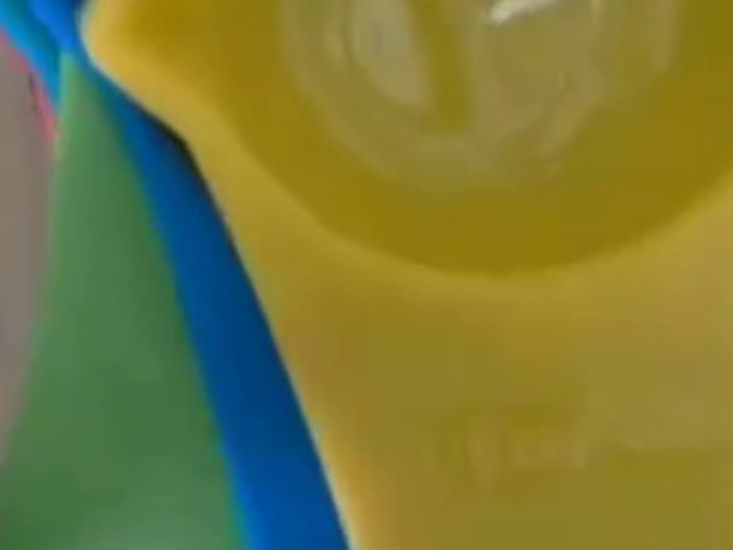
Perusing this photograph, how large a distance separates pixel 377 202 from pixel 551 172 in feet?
0.05

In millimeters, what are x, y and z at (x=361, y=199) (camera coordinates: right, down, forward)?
(-1, -7, 87)

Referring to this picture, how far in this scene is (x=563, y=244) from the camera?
0.279ft

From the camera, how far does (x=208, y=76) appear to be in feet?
0.27

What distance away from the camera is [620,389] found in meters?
0.08

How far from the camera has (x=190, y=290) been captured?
0.279 feet

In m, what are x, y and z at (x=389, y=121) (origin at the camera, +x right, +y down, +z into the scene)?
(0.002, -0.014, 0.091)

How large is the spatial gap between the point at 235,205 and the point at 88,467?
0.03m

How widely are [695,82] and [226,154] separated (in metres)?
0.04

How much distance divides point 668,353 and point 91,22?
0.06 m

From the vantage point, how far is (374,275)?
0.266 feet

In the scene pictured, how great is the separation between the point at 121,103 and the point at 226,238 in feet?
0.05

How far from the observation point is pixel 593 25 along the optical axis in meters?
0.09

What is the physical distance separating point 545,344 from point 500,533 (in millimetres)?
16

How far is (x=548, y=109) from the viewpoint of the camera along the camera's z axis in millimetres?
92

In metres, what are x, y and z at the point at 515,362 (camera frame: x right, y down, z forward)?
(0.012, 0.007, 0.081)

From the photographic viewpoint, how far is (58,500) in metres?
0.09

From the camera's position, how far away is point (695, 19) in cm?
8.7
